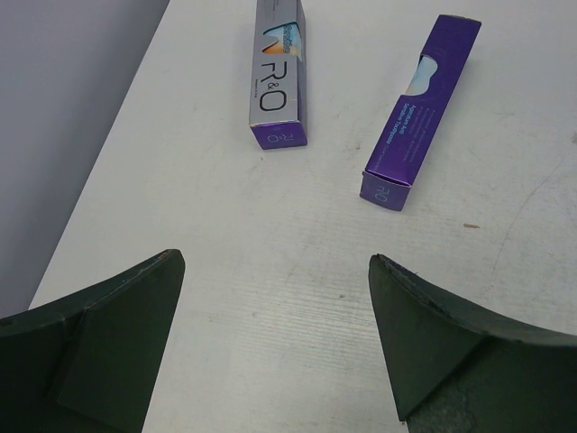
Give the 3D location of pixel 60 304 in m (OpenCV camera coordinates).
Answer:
(-0.057, 0.021, 0.088)

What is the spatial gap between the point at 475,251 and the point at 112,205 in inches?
13.76

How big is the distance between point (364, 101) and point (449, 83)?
88 mm

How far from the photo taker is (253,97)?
1.117 feet

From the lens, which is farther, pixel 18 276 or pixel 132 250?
pixel 18 276

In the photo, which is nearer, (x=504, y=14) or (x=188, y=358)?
(x=188, y=358)

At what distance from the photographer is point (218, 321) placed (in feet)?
0.987

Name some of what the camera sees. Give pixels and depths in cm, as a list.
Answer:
- silver carton (279,77): 34.5 cm
- table (270,225): 32.8 cm

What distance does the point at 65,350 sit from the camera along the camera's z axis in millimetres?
73

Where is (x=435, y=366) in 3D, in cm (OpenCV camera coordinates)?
(3.5, 3.5, 8.4)

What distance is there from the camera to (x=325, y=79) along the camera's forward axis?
38.6 cm

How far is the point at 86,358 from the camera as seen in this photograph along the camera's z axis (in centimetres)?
8.0

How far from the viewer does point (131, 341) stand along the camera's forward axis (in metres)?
0.103

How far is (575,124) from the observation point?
31.5cm

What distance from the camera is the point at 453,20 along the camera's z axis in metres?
0.324

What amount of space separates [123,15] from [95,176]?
0.796 ft

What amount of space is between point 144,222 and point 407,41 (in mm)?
342

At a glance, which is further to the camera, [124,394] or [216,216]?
[216,216]
